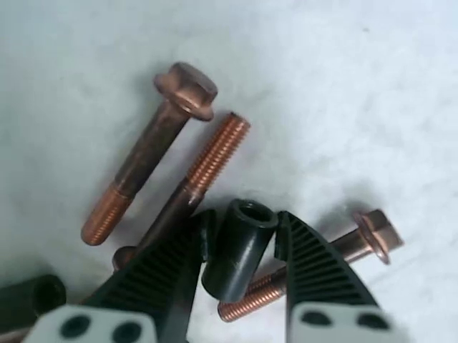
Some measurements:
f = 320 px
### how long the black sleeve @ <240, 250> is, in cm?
4.1 centimetres or so.

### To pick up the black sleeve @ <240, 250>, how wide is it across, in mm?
About 18 millimetres.

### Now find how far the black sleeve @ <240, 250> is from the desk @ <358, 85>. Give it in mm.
Looks like 74 millimetres.

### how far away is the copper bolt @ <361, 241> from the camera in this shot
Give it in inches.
Around 4.9 inches.

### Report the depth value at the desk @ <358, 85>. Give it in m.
Close to 0.117 metres.

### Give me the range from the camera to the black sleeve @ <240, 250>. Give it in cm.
Estimated at 11.9 centimetres.

